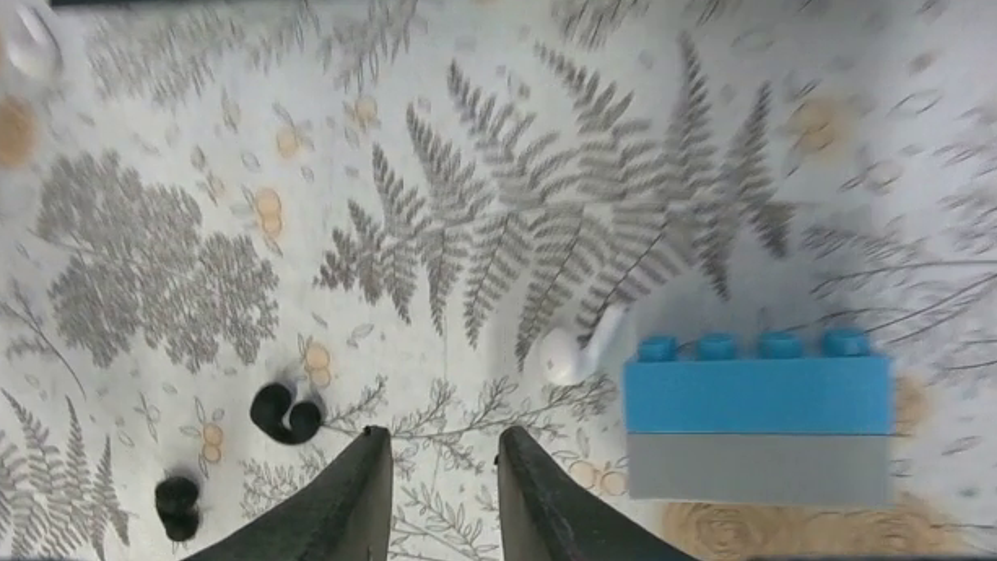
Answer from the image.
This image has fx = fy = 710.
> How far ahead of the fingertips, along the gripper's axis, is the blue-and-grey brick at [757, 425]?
about 20 millimeters
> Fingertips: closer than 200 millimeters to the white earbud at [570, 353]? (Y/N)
Y
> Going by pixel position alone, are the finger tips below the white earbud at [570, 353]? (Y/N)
Y
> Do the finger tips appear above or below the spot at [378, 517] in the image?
above
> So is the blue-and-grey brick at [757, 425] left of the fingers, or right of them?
right
